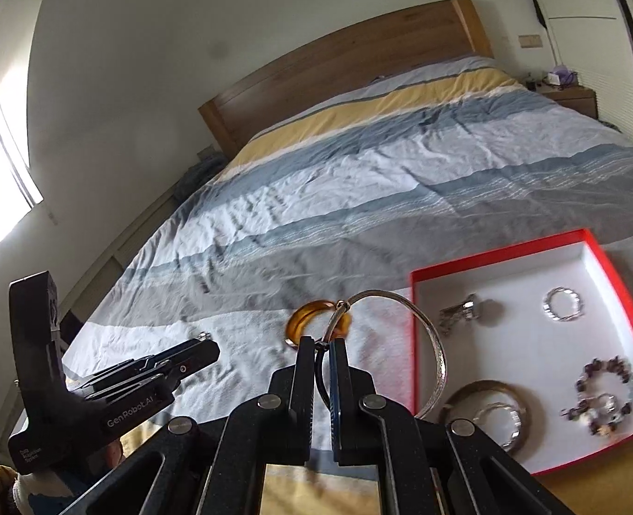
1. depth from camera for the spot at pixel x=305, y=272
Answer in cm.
43.9 centimetres
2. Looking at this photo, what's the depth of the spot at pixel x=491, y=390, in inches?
7.2 inches
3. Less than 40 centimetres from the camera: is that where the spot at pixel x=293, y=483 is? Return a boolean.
true
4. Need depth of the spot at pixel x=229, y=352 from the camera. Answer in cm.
36.4 centimetres
